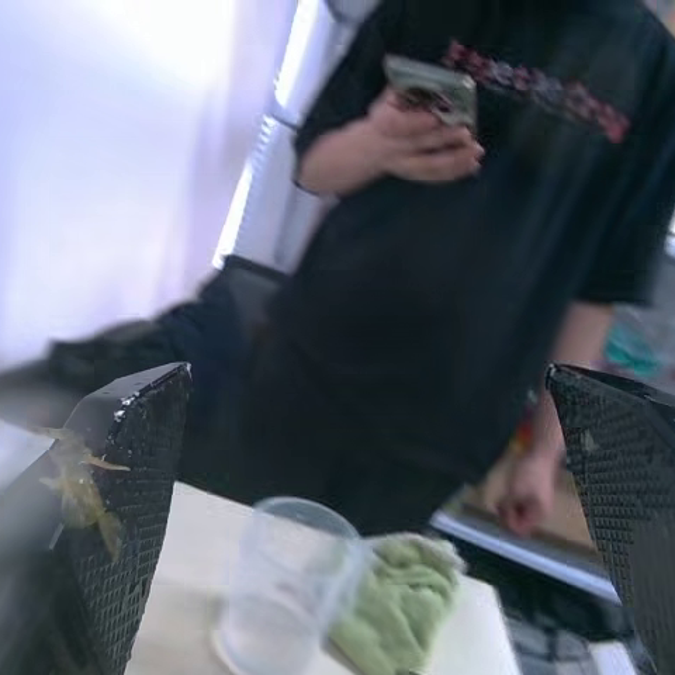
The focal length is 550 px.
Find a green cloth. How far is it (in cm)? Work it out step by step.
Pixel: (386, 633)
Opposite edges: (360, 586), (440, 627)
Span in the image = sqrt((440 - 360)**2 + (627 - 586)**2) = 90 px
True span ~ 8.0 cm
Depth = focal length * true span / span in the image = 550 * 8.0 / 90 = 48.9 cm
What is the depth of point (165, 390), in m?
0.09
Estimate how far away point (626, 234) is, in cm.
70.4
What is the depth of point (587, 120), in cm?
63.3
